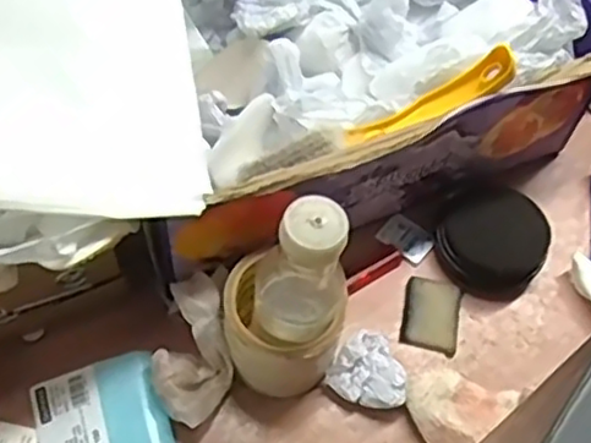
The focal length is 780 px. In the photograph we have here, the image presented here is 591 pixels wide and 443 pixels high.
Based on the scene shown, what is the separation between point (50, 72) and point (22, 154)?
79 mm

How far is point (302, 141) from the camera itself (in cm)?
59.9

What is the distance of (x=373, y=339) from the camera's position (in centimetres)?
59.7

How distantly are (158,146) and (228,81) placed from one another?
0.571ft

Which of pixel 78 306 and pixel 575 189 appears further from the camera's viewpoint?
pixel 575 189

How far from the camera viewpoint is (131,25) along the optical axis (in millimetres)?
585

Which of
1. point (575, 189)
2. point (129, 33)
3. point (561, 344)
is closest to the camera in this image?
point (129, 33)

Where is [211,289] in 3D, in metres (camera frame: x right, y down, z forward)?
(-0.063, 0.051, 0.585)

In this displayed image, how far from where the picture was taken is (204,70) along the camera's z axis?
67.4 centimetres

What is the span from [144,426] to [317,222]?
0.732ft

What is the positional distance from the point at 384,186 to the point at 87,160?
0.771 ft

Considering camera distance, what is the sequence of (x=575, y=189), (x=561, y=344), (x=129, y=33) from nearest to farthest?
(x=129, y=33), (x=561, y=344), (x=575, y=189)

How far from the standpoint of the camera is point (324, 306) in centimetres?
56.0

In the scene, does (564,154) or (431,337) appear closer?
(431,337)

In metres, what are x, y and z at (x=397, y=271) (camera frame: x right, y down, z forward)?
(0.086, 0.042, 0.662)

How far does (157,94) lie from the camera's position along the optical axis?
54.7 cm

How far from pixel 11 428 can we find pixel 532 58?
483 millimetres

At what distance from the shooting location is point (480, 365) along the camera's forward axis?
0.624 meters

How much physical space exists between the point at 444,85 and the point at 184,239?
0.758 ft

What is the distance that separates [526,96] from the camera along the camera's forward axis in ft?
1.950

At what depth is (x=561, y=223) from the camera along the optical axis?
693 mm

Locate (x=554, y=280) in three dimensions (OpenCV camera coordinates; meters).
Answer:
(0.222, 0.051, 0.669)

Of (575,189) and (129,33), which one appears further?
(575,189)
